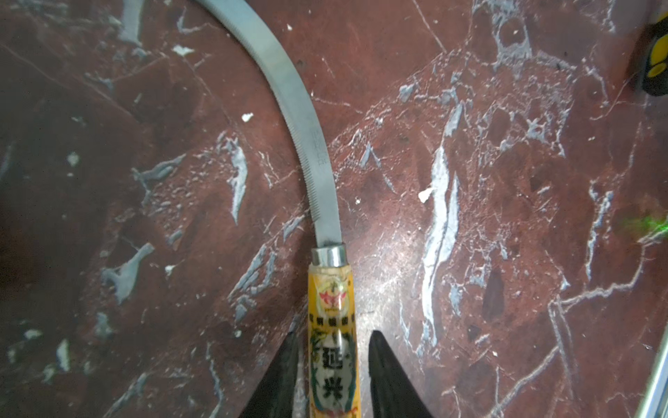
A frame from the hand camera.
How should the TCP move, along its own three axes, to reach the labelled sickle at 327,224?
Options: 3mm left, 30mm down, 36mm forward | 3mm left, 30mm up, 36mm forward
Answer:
3mm left, 30mm up, 36mm forward
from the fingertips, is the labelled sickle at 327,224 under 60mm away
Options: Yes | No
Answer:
Yes
